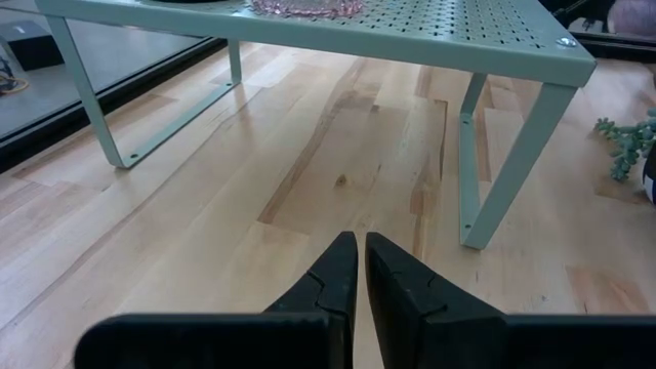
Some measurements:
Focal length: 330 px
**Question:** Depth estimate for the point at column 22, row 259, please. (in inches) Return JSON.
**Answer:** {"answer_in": 8}

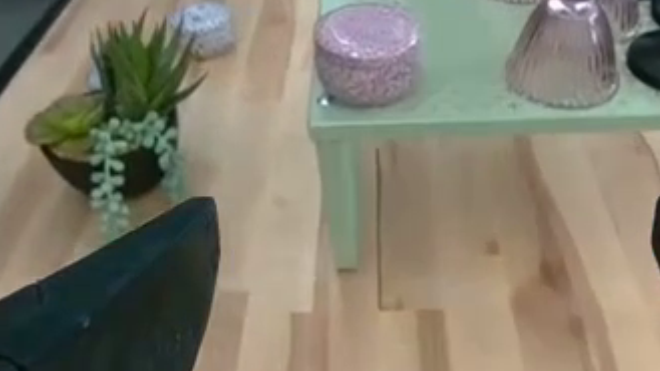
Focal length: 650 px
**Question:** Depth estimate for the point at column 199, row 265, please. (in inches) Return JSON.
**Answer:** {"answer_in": 4}

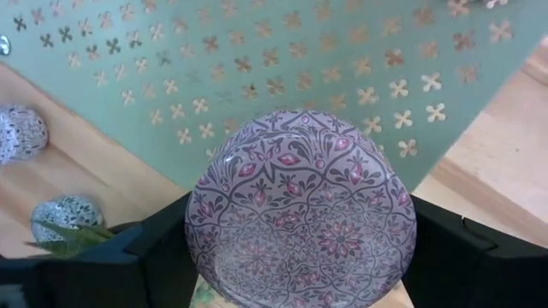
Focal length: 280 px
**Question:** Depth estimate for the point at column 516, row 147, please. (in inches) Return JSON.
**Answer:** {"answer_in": 9}

